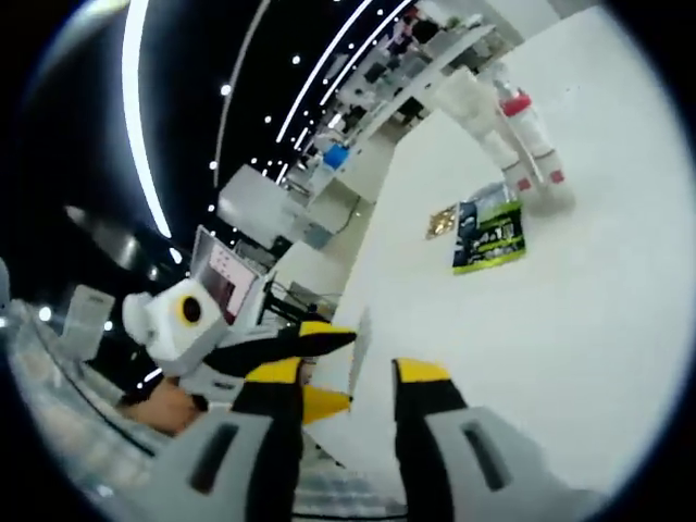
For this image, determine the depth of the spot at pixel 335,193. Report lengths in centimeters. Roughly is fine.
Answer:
~376 centimeters.
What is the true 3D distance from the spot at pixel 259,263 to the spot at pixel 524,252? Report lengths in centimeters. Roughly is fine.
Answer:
~542 centimeters.
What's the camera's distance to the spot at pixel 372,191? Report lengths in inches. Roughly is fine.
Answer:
~116 inches.
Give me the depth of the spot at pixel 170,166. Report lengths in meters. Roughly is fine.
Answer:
~2.33 meters.
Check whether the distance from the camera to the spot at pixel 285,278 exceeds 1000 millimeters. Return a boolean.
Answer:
True
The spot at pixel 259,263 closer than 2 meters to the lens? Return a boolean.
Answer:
False
